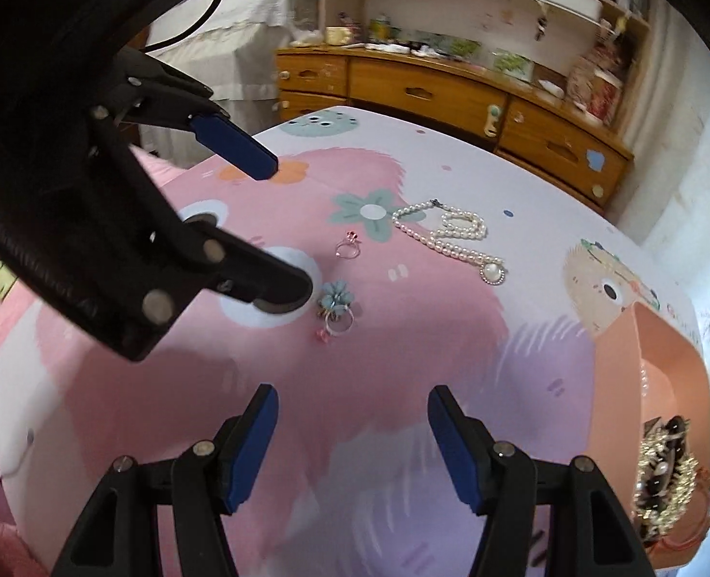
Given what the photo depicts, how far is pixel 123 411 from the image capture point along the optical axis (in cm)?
12.4

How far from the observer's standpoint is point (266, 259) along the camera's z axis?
0.097m

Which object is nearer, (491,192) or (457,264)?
(457,264)

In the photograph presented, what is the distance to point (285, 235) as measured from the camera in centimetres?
21.8

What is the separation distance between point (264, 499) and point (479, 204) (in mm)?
287

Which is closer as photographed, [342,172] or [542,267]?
[542,267]

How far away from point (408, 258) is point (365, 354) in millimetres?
81

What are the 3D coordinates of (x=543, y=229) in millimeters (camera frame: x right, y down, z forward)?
(187, -62, 247)

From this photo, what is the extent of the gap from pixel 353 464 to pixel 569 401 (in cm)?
13.8

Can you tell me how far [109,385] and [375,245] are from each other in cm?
21.0

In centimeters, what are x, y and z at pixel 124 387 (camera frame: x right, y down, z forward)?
(-14.3, 5.8, 13.4)

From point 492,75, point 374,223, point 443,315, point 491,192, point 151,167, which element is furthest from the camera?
point 492,75

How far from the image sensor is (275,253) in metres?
0.205

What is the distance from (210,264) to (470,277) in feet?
0.571

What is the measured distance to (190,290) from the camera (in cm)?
6.8

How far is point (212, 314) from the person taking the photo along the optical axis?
171 mm

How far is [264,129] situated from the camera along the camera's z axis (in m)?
1.109

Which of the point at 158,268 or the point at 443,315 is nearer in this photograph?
the point at 158,268

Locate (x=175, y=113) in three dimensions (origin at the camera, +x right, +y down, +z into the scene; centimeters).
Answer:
(-8.1, -8.2, 9.9)

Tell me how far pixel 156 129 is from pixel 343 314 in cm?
210.9

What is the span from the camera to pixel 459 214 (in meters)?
0.240

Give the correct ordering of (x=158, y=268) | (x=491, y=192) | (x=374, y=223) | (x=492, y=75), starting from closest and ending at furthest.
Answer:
1. (x=158, y=268)
2. (x=374, y=223)
3. (x=491, y=192)
4. (x=492, y=75)

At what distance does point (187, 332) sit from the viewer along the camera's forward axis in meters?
0.161
